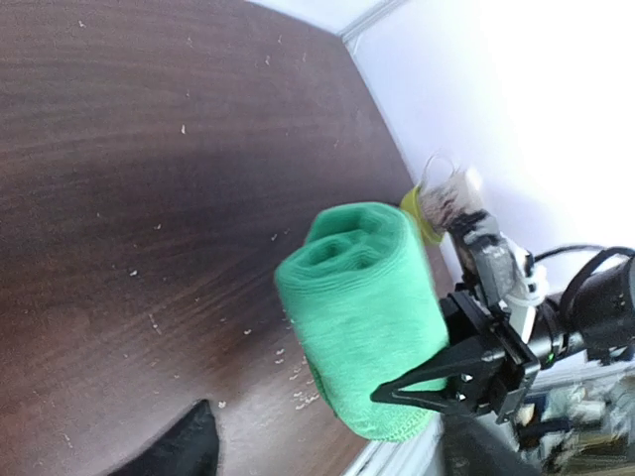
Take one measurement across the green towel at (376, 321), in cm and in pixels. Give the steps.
Physical size ≈ 8.2 cm
Edge pixels: (301, 343), (437, 304)
Apparent size = √((437 - 301)² + (343 - 304)²) = 141 px
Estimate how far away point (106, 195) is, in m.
0.234
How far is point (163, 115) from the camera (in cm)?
29.5
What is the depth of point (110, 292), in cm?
21.8
